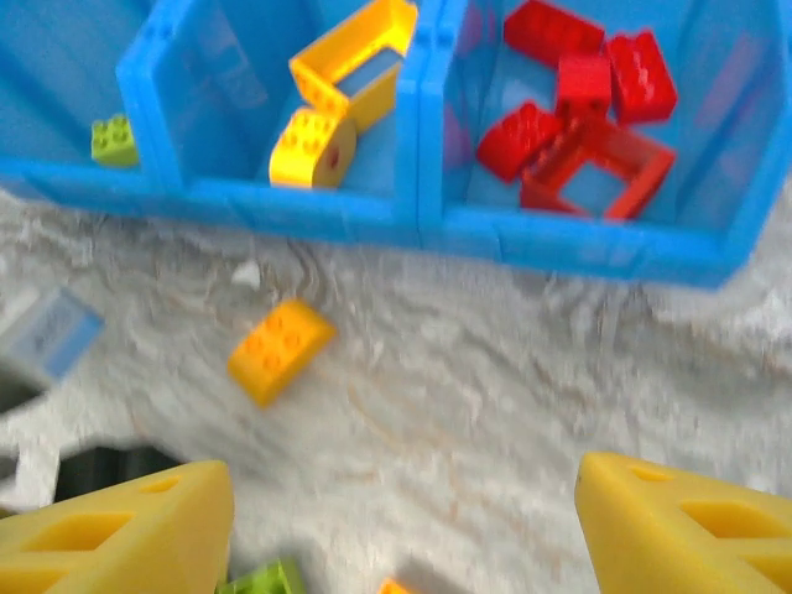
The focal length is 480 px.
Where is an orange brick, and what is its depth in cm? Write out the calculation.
Position in the image: (281, 350)
Opposite edges: (242, 386), (314, 310)
Apparent size = sqrt((314 - 242)^2 + (386 - 310)^2) = 105 px
Real size: about 5.9 cm
Distance = focal length * real size / apparent size = 480 * 5.9 / 105 = 27.0 cm
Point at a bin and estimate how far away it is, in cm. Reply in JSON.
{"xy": [408, 217], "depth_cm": 24.8}
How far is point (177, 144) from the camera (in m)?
0.27
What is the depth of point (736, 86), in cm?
22.4
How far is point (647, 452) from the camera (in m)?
0.24
